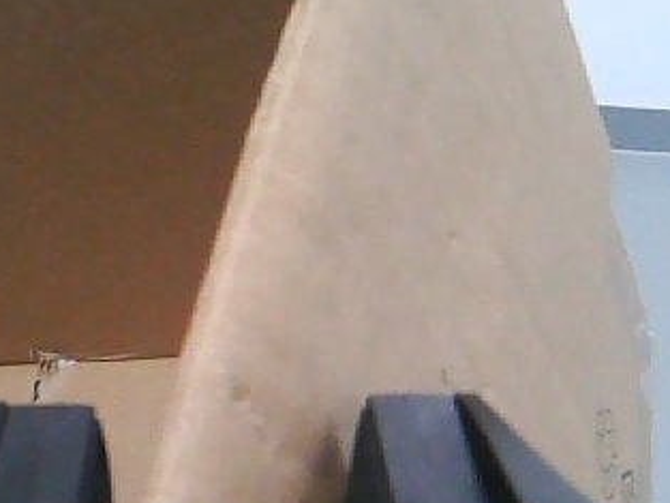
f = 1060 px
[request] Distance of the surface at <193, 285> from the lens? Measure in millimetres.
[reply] Estimated at 380 millimetres.
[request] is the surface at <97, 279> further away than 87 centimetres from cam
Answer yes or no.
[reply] no
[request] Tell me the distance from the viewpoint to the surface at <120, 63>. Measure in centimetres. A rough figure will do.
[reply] Its depth is about 26 centimetres.
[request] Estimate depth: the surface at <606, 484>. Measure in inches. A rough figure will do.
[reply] About 9 inches from the camera.
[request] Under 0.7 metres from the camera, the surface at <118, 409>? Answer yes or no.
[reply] yes
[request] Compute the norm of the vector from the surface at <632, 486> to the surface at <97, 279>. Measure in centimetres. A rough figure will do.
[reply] 19 centimetres
